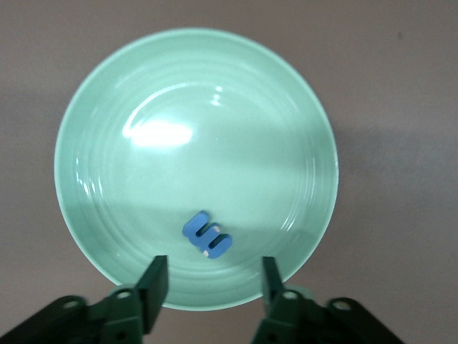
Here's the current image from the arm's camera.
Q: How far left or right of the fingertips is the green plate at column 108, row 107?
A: 7.9 centimetres left
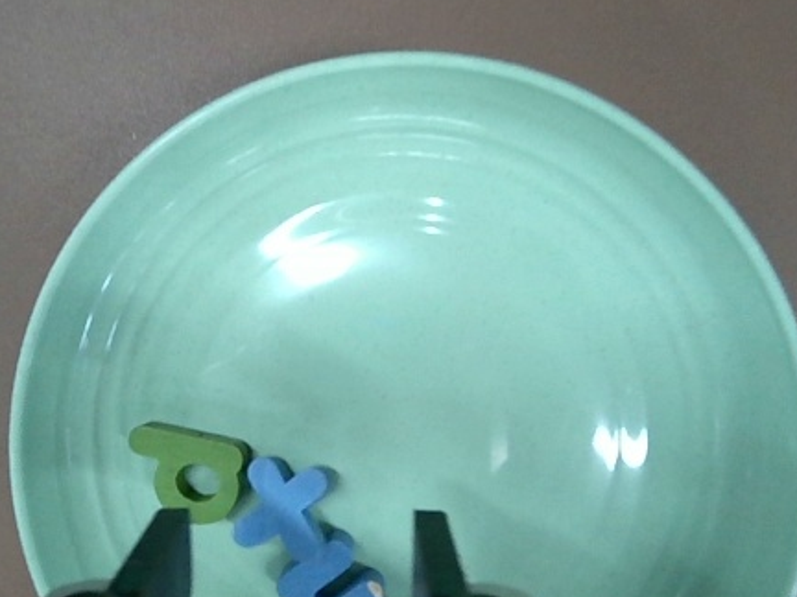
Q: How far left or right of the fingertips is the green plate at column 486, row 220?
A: 4.9 centimetres right
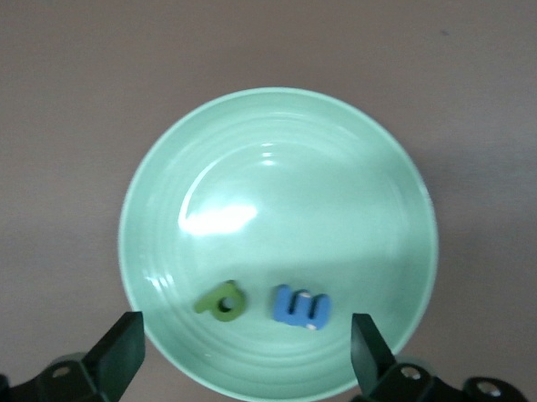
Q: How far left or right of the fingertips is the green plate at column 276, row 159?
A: 1.5 centimetres right
